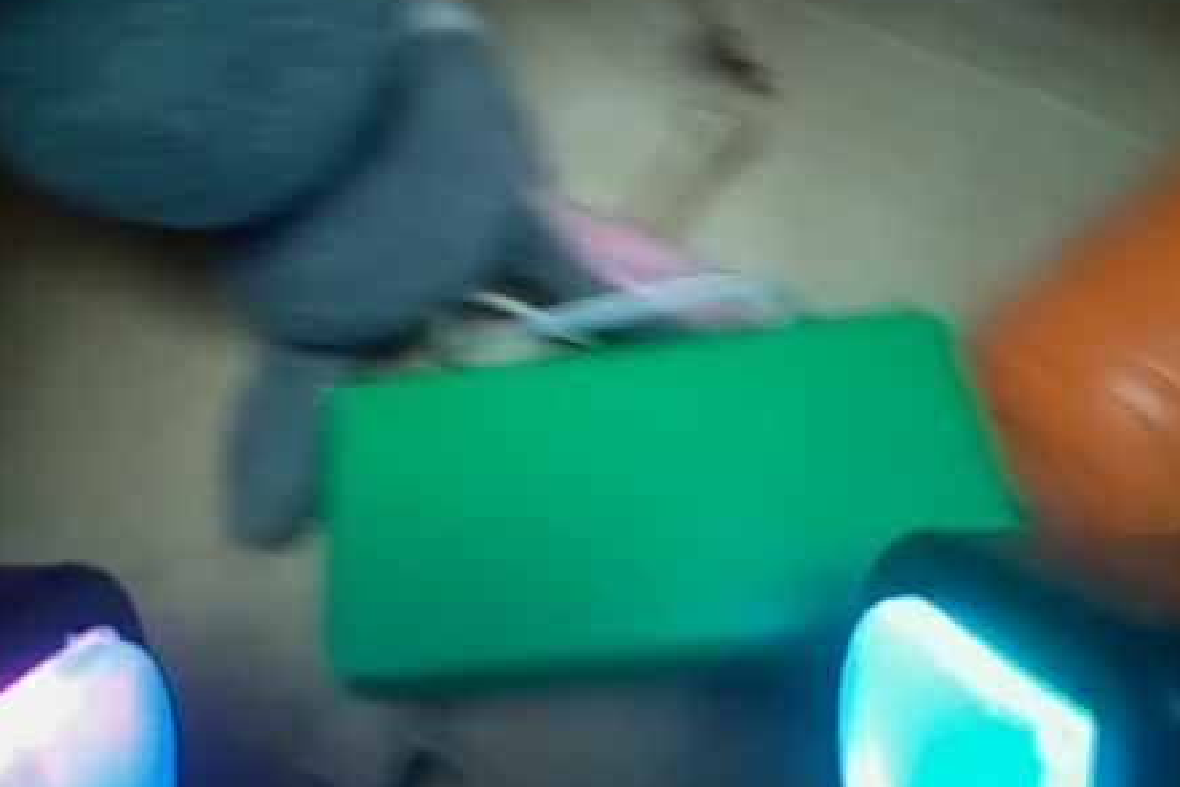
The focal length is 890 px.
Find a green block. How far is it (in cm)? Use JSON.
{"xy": [675, 501], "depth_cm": 7.8}
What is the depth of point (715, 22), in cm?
11.0
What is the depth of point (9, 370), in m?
0.11
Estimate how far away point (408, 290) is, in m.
0.09
